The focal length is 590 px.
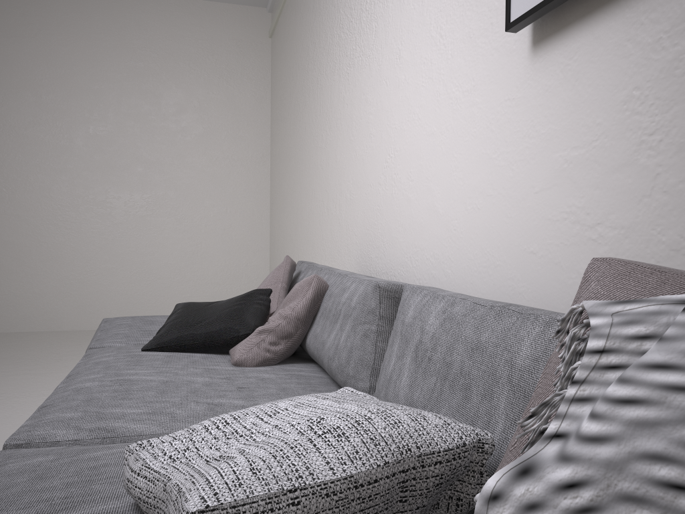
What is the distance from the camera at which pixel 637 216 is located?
1077 mm

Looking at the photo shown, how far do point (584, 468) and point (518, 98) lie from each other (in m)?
1.22

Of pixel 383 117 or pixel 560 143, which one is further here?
pixel 383 117

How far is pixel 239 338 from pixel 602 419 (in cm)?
172

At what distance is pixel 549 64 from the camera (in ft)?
4.41

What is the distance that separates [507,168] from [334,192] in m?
1.90

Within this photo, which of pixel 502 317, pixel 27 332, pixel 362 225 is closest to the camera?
pixel 502 317

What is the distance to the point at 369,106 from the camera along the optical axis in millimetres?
2694

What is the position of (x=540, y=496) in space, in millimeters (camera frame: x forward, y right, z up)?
(407, 120, -164)

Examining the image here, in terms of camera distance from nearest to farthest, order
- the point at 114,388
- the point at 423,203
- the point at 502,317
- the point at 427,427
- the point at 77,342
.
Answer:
1. the point at 427,427
2. the point at 502,317
3. the point at 114,388
4. the point at 423,203
5. the point at 77,342

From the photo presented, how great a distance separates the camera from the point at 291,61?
15.8 ft

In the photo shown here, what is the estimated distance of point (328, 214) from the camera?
137 inches

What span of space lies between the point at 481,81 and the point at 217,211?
4622 mm

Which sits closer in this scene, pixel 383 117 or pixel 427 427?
pixel 427 427

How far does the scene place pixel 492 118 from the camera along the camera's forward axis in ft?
5.23

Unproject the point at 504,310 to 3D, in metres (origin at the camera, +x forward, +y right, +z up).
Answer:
(0.98, 0.23, -0.09)

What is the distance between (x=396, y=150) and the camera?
2342 mm

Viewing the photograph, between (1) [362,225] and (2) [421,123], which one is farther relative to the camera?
(1) [362,225]

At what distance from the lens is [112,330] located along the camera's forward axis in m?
2.45

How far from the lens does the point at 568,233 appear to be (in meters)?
1.27

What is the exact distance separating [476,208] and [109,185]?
4.83 m

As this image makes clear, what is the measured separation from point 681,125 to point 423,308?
58 cm

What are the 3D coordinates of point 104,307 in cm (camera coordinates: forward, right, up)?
(564, -249, -47)
